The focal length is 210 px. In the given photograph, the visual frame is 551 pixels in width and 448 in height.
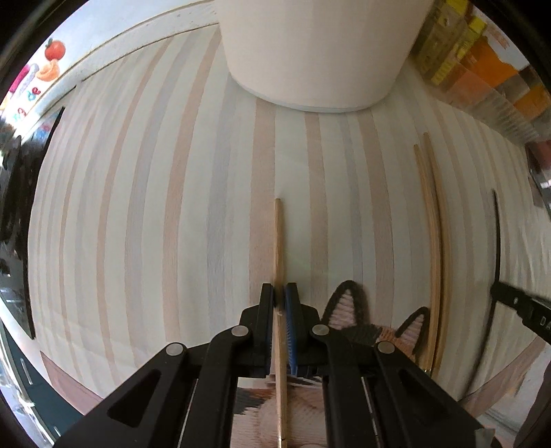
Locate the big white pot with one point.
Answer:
(309, 51)

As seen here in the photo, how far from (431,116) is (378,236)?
0.533ft

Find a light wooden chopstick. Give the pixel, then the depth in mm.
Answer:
(278, 247), 141 mm

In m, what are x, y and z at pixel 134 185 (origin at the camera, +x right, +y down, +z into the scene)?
(-0.136, -0.037, 0.161)

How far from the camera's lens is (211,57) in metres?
0.178

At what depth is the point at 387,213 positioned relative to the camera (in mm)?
150

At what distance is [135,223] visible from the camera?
15.5cm

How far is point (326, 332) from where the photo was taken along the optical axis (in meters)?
0.071

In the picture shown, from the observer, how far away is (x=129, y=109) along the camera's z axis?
17.4 centimetres

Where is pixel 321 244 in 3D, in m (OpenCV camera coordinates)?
(0.029, 0.013, 0.147)

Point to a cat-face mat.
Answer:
(348, 310)

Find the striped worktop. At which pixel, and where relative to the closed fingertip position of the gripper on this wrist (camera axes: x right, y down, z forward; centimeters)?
(155, 206), offset (-10.6, -5.2, 2.8)

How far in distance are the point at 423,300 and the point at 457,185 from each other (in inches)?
4.78

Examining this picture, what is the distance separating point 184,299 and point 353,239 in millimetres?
135

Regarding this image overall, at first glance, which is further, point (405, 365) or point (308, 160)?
point (308, 160)

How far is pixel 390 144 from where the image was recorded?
163 mm

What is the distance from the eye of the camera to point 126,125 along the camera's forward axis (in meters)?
0.171

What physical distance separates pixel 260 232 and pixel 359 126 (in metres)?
0.128

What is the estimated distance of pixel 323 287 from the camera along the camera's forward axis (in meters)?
0.141
